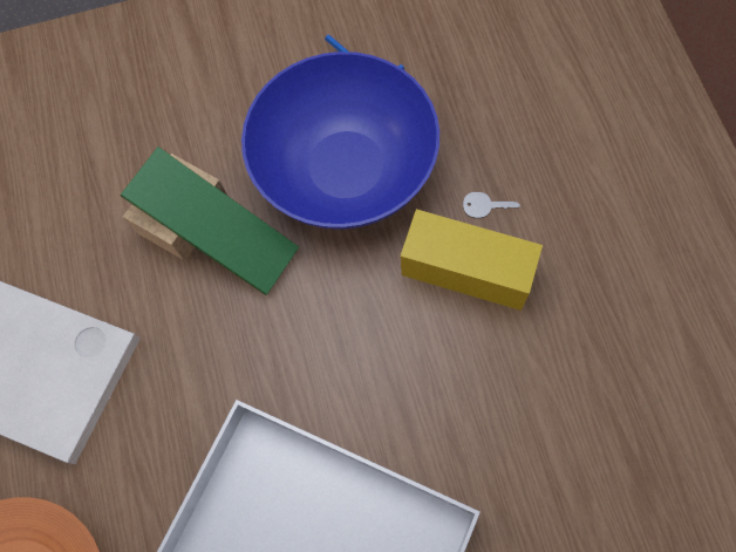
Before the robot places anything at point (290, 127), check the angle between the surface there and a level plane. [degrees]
43°
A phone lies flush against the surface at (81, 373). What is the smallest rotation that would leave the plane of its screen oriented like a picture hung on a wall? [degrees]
90°
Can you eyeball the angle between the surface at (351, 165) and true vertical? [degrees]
90°
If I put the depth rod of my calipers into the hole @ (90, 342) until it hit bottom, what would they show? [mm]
3 mm
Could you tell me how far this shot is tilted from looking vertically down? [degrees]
20°
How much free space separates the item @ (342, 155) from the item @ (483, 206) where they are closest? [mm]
52 mm
